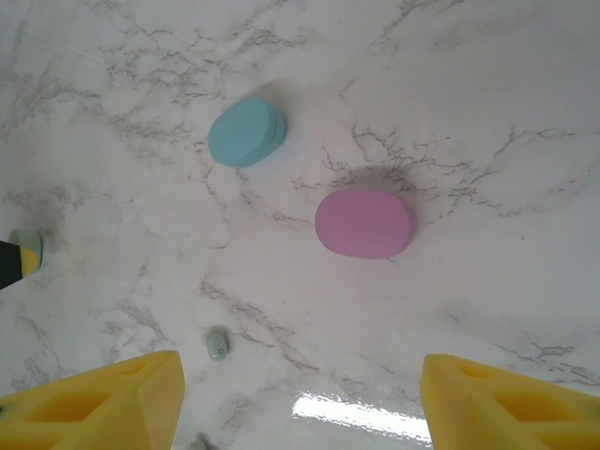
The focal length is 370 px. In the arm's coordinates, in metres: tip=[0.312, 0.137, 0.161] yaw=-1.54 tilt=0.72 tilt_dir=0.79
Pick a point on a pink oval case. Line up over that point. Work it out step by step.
Pink oval case: at (369, 224)
Going straight down, the gripper lands at: (432, 292)
Gap right in the image ≈ -0.028 m
Gap up in the image ≈ 0.041 m
Image right, in the arm's axes = (cos(yaw), sin(yaw)) = (cos(-1.54), sin(-1.54)) = (0.031, -1.000)
Image up, in the arm's axes = (-sin(yaw), cos(yaw)) = (1.000, 0.031)
Move = gap right * image right + gap up * image up = -0.028 * (0.031, -1.000) + 0.041 * (1.000, 0.031) = (0.040, 0.029) m
Goal = tip + move = (0.312, 0.137) + (0.040, 0.029) = (0.352, 0.166) m
Length of the move = sqrt(0.040^2 + 0.029^2) = 0.049 m
Lined up before moving (within 0.02 m)? 0.049 >= 0.02, so no
